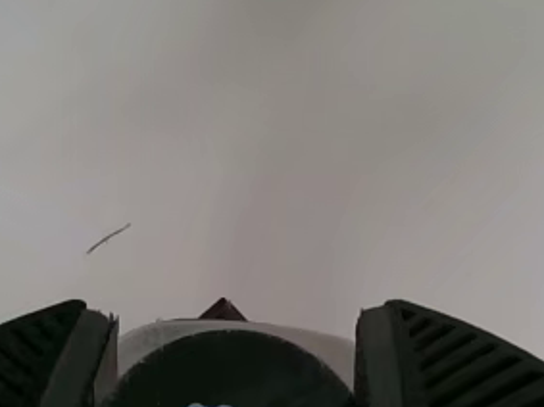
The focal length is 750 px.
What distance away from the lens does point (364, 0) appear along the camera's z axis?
37.2cm

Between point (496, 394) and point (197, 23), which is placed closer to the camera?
point (496, 394)

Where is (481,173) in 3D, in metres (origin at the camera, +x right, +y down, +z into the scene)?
(0.093, -0.013, 0.332)

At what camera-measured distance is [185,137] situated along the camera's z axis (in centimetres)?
35.2

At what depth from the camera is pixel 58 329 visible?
0.376 feet

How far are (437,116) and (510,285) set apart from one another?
85mm

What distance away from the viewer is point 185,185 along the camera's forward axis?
34.2 cm

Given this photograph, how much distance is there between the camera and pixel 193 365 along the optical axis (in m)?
0.106

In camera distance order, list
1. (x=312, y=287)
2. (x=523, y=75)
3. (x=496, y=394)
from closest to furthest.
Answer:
(x=496, y=394) < (x=312, y=287) < (x=523, y=75)

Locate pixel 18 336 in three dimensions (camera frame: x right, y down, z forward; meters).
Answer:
(-0.038, 0.020, 0.112)

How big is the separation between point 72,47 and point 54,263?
0.112 m

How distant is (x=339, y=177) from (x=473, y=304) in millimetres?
81

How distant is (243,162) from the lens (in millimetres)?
344

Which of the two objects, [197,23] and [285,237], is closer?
[285,237]

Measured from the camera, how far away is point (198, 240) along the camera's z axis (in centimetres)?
33.1

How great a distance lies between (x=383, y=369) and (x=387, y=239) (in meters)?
0.224

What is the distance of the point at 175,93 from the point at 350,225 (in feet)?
0.349

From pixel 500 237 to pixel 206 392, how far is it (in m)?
0.243

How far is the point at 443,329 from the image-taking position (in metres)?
0.113

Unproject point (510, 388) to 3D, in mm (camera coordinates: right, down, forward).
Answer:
(32, 25, 97)

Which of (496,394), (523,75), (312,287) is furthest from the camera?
(523,75)

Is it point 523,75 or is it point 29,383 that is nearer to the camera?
point 29,383

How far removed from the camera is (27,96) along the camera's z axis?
1.205ft
